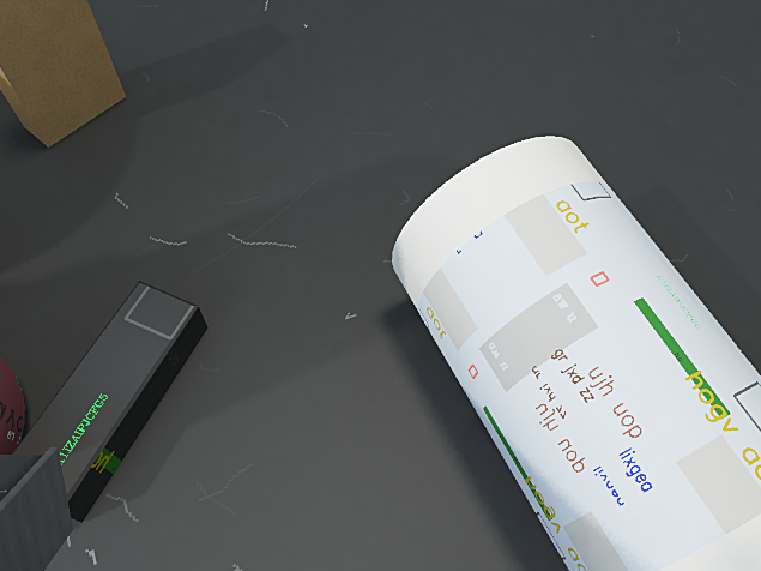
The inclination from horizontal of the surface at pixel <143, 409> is 90°.
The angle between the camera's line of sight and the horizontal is 61°.
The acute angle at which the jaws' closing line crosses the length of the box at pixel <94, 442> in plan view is 67°.
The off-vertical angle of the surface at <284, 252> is 90°.
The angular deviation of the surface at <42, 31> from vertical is 0°.
